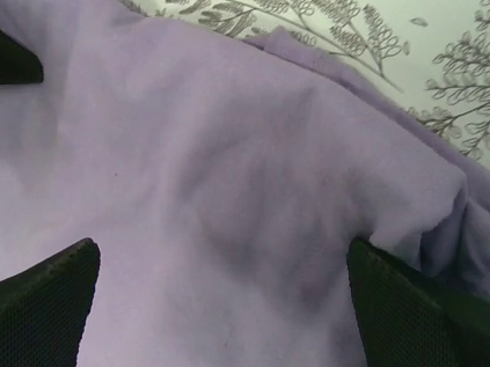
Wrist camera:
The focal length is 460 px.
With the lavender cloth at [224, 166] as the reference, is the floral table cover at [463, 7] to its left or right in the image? right
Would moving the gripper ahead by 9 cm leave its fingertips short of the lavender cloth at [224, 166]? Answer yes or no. no
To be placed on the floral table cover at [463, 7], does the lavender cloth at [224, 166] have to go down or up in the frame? up
